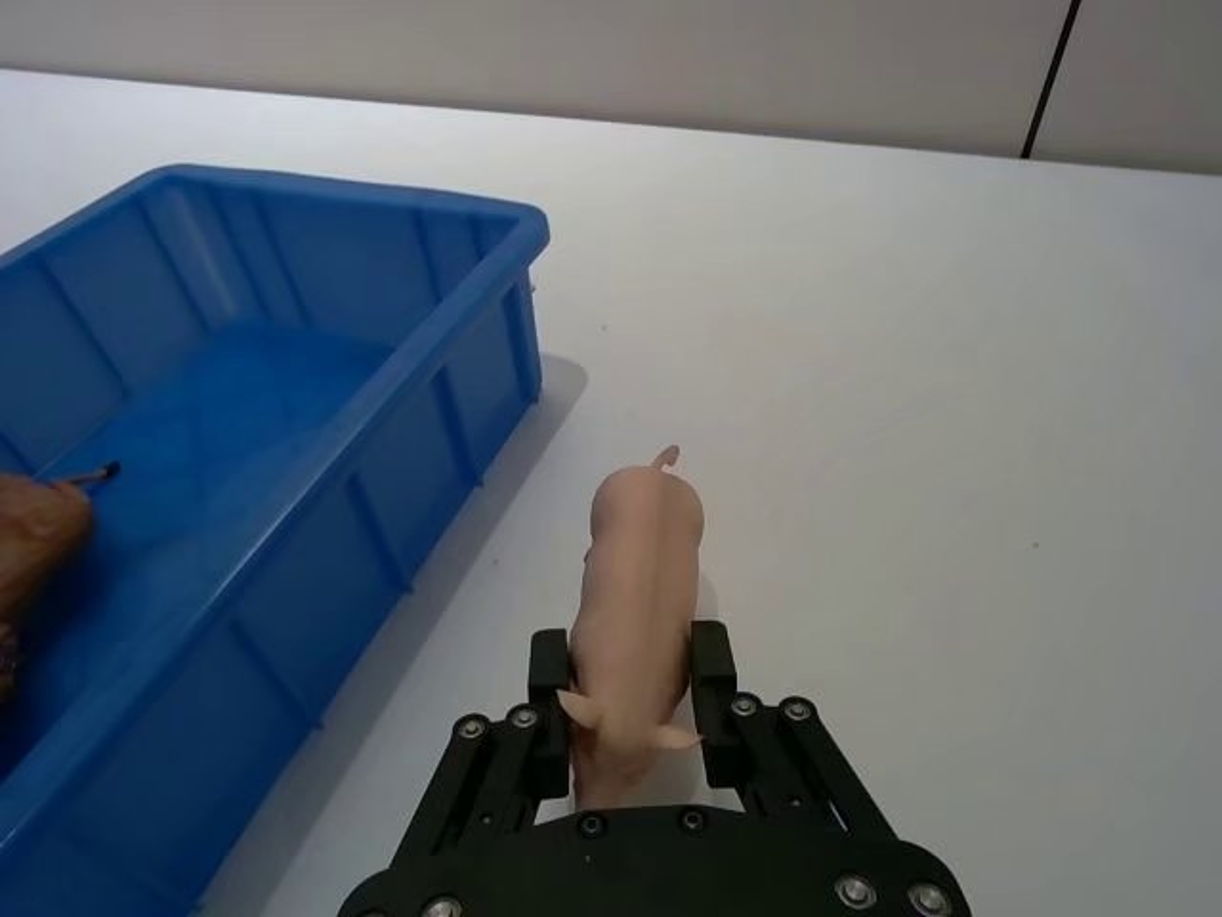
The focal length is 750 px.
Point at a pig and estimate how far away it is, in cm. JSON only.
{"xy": [631, 639], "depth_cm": 16.7}
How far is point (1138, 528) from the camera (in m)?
0.236
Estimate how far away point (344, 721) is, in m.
0.204
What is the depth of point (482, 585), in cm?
23.4
